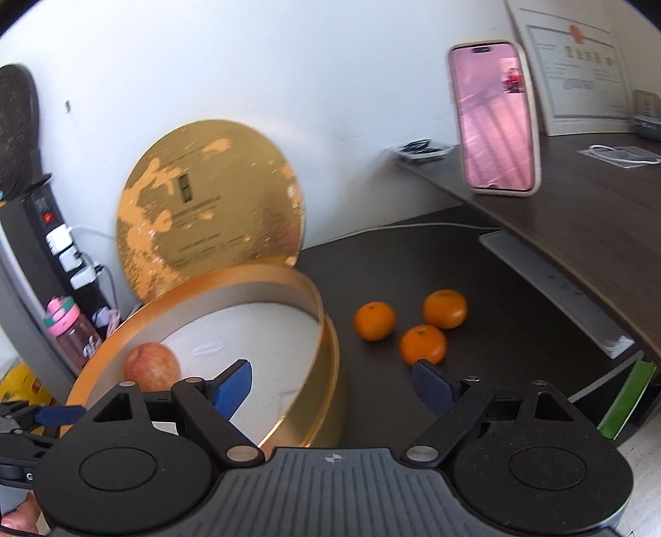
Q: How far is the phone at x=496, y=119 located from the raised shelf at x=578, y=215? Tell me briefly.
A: Straight line: 12.0 cm.
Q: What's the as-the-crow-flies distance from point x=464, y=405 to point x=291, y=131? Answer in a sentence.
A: They're about 54.3 cm apart.
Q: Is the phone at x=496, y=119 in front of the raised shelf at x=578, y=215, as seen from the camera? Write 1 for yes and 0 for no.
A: 0
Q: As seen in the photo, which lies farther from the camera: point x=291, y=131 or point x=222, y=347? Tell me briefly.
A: Probably point x=291, y=131.
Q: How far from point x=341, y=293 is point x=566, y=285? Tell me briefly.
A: Somewhere around 31.7 cm.
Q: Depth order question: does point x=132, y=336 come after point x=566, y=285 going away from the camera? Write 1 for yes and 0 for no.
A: 1
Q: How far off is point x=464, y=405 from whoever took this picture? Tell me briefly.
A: Approximately 7.3 cm.
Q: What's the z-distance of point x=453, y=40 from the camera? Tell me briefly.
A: Close to 41.7 cm.
